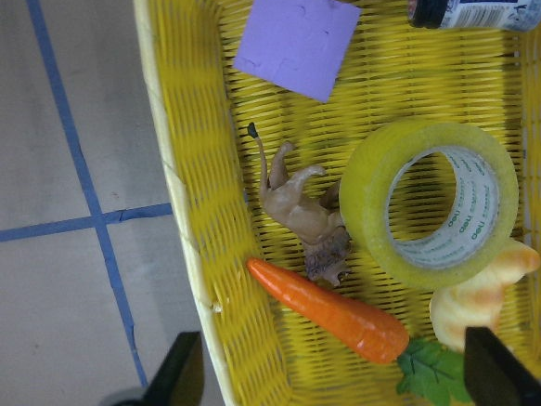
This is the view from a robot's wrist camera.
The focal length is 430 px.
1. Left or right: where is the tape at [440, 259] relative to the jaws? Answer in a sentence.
In this image, the tape at [440, 259] sits on the gripper's right.
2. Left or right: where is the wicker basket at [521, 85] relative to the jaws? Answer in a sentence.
In this image, the wicker basket at [521, 85] sits on the gripper's right.
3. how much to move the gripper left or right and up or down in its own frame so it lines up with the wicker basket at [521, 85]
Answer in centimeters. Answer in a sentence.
The sideways and vertical offset from the gripper's axis to the wicker basket at [521, 85] is 14.7 centimeters to the right and 11.3 centimeters up.
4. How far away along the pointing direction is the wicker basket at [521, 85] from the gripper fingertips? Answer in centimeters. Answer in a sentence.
In the gripper's forward direction, the gap from the tips to the wicker basket at [521, 85] measures 16.4 centimeters.
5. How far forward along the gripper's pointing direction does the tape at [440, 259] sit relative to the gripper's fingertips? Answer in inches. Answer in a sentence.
Along the gripper's pointing direction, the tape at [440, 259] lies ahead of the fingertips by 5.0 inches.
